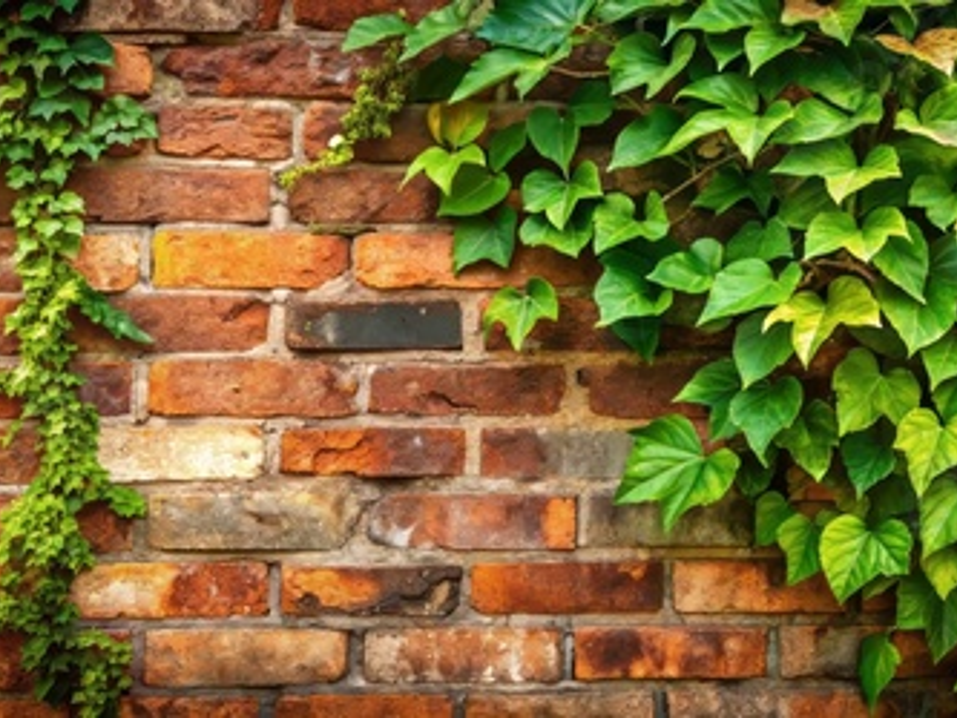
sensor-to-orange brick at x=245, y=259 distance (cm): 168
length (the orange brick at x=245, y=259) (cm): 21
